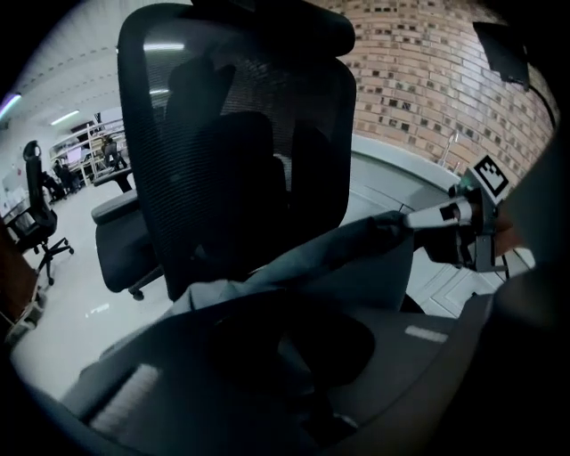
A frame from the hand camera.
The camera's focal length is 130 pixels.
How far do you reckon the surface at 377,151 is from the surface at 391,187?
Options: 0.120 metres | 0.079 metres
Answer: 0.120 metres
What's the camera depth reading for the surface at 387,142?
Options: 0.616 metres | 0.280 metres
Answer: 0.616 metres
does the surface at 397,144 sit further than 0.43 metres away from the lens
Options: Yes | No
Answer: Yes
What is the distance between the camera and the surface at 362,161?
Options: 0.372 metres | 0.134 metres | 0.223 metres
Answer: 0.372 metres
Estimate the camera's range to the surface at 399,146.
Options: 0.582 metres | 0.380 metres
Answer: 0.582 metres
